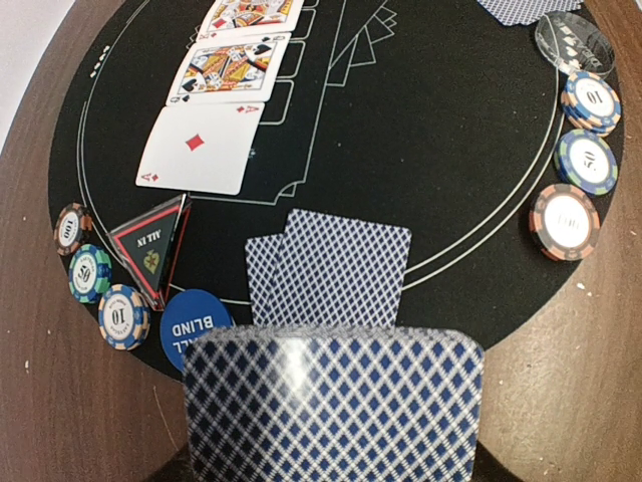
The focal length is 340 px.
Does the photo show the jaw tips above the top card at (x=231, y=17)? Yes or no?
No
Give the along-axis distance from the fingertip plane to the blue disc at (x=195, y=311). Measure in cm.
8.0
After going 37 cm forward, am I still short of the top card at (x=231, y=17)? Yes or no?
No
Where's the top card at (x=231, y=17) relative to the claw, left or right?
left
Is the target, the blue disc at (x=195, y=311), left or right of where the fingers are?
left
